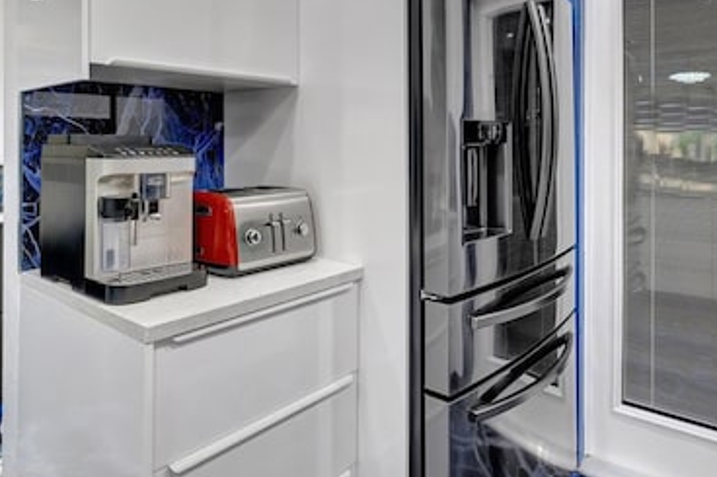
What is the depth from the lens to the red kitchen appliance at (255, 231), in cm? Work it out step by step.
Opposite edges: (193, 231), (316, 231)
Actual size across the line of sight: about 33.7 cm
Size in pixels = 316 - 193 = 123 px
Focal length: about 570 px
Depth = focal length * actual size / size in pixels = 570 * 33.7 / 123 = 156.2 cm
